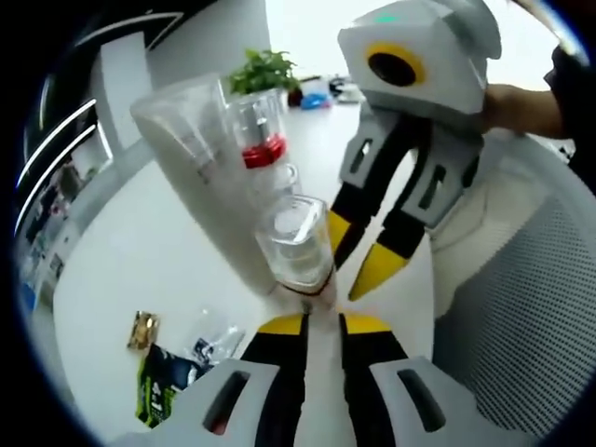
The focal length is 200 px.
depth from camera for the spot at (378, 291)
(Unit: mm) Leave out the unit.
176

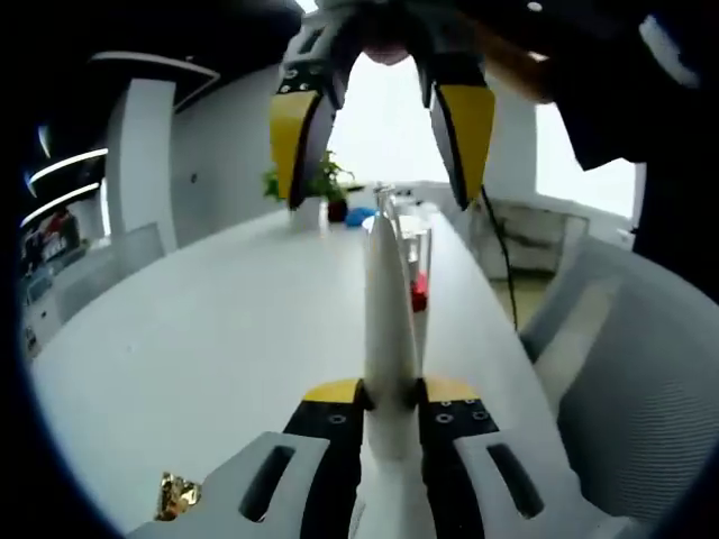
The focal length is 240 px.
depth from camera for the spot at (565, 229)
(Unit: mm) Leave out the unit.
2050

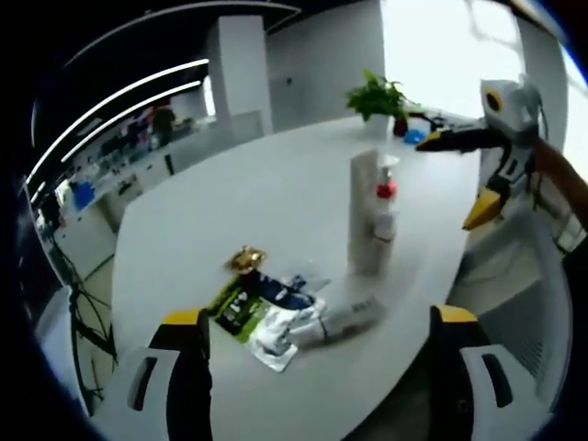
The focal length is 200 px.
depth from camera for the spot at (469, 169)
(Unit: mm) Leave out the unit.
607

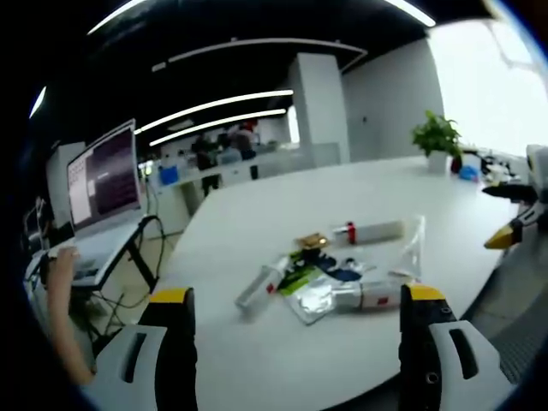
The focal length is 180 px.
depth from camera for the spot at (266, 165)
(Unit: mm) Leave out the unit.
1774

